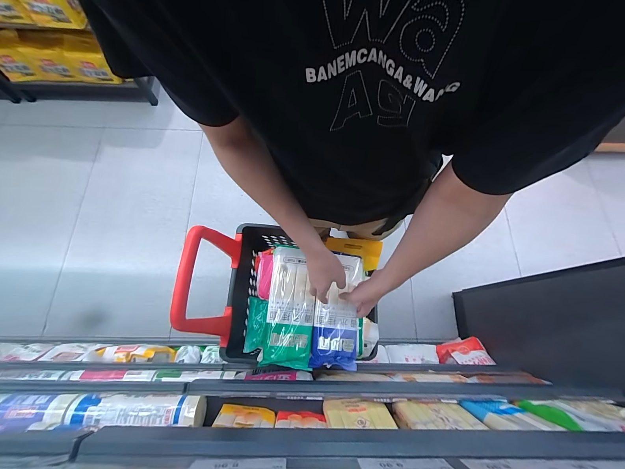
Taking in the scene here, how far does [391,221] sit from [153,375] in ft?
2.755

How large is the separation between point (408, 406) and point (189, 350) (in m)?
0.945

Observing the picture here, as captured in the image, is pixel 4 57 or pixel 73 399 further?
pixel 4 57

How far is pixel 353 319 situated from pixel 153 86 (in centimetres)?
199.9

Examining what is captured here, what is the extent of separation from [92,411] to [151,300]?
3.473 feet

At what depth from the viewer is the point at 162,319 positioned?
144.1 centimetres

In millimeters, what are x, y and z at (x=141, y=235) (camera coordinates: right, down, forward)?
(-975, 3, 1524)

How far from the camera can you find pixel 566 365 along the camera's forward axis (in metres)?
0.780

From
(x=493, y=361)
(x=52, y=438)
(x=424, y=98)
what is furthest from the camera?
(x=493, y=361)

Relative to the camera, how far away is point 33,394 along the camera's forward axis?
54.6 cm

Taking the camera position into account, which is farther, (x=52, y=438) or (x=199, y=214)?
(x=199, y=214)

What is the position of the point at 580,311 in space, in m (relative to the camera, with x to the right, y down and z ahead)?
(0.806, 0.231, 0.804)

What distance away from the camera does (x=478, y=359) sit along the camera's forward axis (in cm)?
108.1

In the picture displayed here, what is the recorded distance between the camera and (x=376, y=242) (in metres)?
0.839

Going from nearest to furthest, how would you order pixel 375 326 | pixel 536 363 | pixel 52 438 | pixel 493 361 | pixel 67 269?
pixel 52 438
pixel 375 326
pixel 536 363
pixel 493 361
pixel 67 269

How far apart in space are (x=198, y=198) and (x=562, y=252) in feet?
7.330

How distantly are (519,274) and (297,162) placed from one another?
1.617m

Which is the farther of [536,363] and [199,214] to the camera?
[199,214]

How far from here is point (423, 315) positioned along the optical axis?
1.418 m

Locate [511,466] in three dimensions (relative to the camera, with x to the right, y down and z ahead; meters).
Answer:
(0.219, 0.255, 0.294)

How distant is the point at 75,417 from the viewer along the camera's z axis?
0.511 m

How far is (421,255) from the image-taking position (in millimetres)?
390

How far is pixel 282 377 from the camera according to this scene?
2.507 ft
